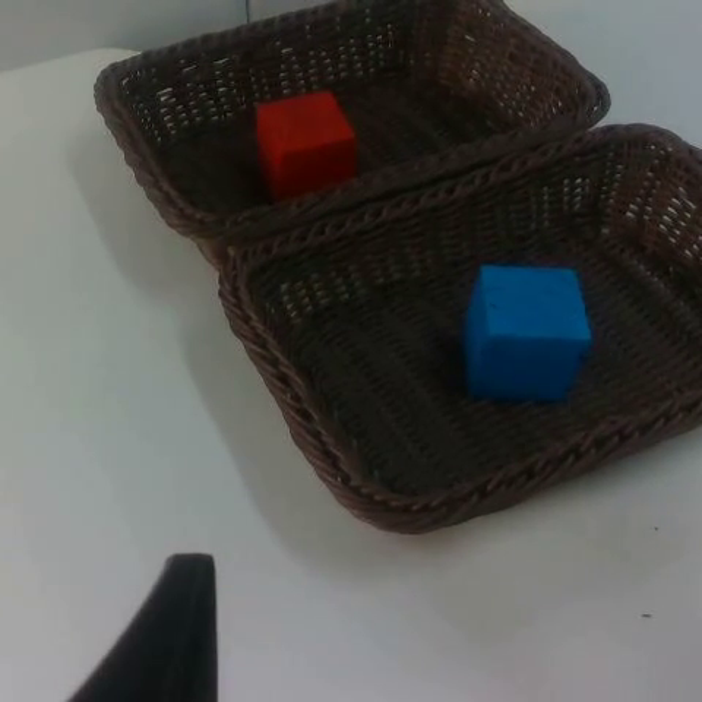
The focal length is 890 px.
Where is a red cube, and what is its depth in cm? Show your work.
Location: (304, 141)
Edge pixels: (259, 155), (354, 134)
Size in the image = sqrt((354 - 259)^2 + (155 - 134)^2) = 97 px
Physical size ≈ 6.0 cm
Distance = focal length * physical size / size in the image = 890 * 6.0 / 97 = 55.1 cm
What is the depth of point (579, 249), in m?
0.549
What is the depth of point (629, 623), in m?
0.411
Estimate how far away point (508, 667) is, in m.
0.400
